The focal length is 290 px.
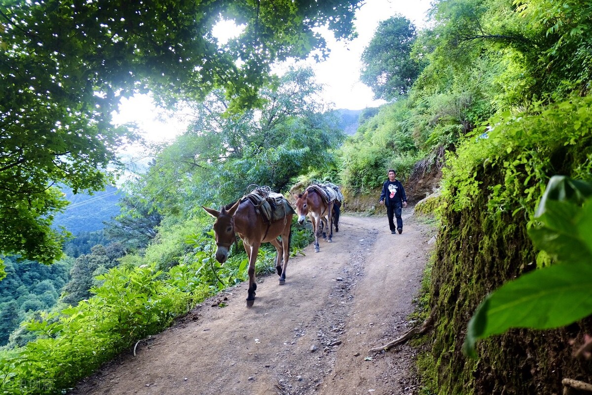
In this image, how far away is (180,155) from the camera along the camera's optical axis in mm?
12297

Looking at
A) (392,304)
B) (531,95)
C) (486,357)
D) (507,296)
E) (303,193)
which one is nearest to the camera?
(507,296)

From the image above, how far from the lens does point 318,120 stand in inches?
546

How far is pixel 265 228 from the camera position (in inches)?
240

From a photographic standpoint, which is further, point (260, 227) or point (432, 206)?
point (432, 206)

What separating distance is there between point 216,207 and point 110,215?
1145 inches

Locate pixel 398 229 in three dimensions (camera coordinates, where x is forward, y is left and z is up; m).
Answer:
(8.94, -3.16, -0.98)

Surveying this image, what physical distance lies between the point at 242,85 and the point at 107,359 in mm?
4725

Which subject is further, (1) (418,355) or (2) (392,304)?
(2) (392,304)

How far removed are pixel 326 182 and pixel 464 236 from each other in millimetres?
9463

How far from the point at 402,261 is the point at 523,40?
15.5 ft

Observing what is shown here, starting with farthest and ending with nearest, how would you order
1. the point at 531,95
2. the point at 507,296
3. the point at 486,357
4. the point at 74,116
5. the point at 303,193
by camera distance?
1. the point at 303,193
2. the point at 531,95
3. the point at 74,116
4. the point at 486,357
5. the point at 507,296

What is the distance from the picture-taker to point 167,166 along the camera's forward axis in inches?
488

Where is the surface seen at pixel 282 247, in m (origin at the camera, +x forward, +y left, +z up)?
(7.19, 0.33, -1.22)

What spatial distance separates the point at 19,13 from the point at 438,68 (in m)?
7.59

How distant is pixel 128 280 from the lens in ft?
17.8

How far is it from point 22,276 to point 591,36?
123 feet

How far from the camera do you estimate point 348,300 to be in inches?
206

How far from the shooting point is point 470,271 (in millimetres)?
2334

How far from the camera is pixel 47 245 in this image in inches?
222

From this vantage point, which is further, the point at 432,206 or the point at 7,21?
the point at 432,206

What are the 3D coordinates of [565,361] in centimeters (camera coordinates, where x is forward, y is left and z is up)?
(142, -131, -80)

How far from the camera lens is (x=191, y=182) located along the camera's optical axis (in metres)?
11.9
